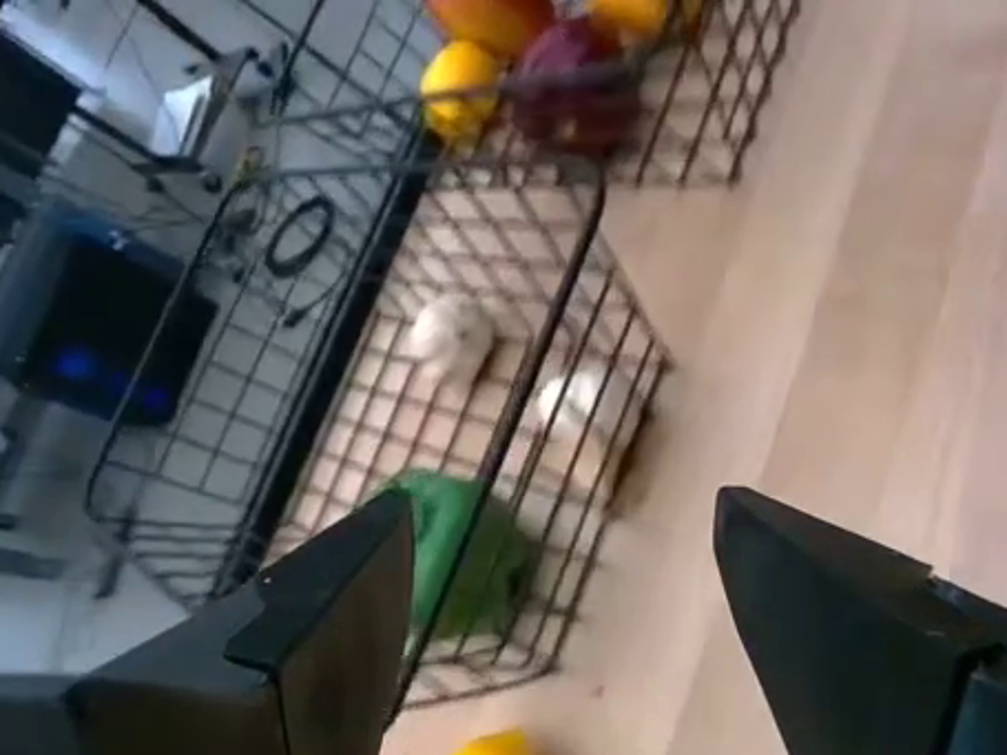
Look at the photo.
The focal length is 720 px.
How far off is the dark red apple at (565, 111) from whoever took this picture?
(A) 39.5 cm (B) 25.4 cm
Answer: (A)
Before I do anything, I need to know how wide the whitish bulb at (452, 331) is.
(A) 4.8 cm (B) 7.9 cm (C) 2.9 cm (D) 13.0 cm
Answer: (A)
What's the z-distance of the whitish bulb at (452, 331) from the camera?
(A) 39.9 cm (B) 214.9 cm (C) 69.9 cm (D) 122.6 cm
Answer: (A)
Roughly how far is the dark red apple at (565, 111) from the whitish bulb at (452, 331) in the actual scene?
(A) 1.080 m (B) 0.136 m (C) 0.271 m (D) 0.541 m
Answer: (B)
